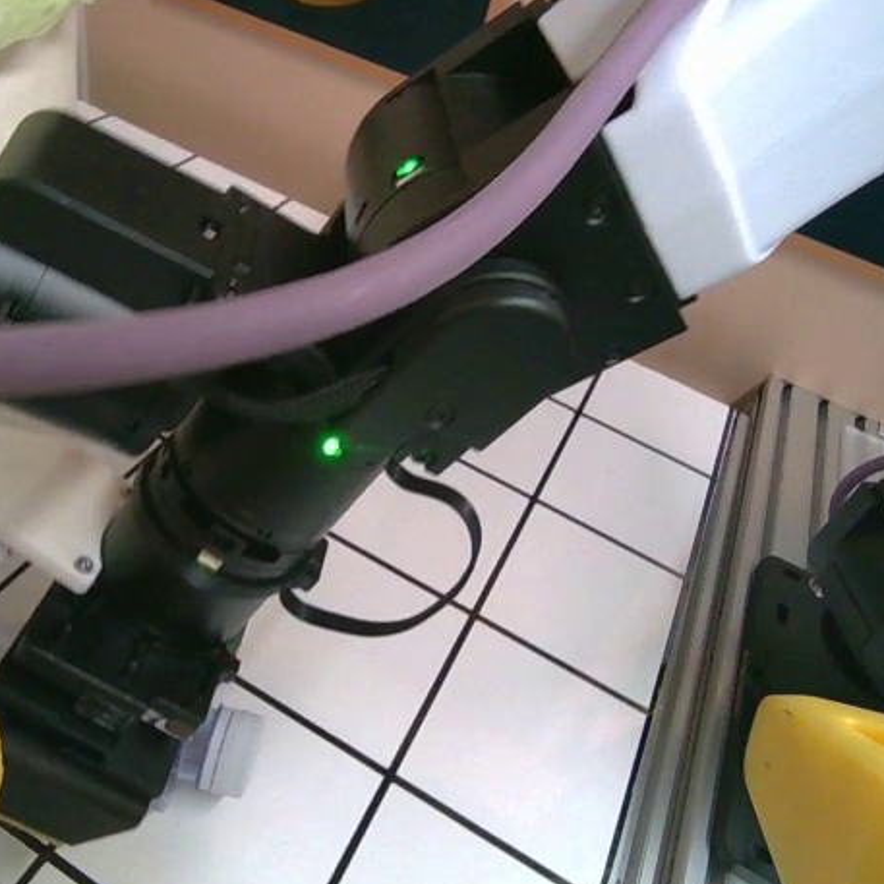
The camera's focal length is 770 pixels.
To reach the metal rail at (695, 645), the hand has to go right.
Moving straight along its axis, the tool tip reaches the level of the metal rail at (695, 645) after 25.8 cm.
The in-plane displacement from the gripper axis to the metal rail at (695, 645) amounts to 17.9 cm to the right and 20.6 cm down.
